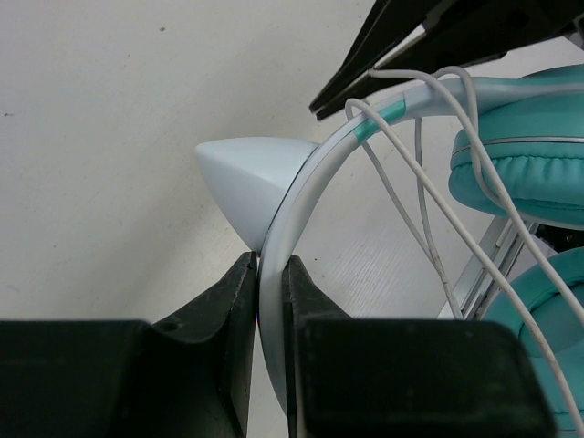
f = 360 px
What is the distance between the camera and the surface at (170, 245)? Give it in millimetres. 393 mm
How far from the camera would you say the surface at (566, 186) is? Give it in millimetres. 122 mm
Depth of the surface at (146, 82) from the viewer? Give it in millimetres. 433 mm
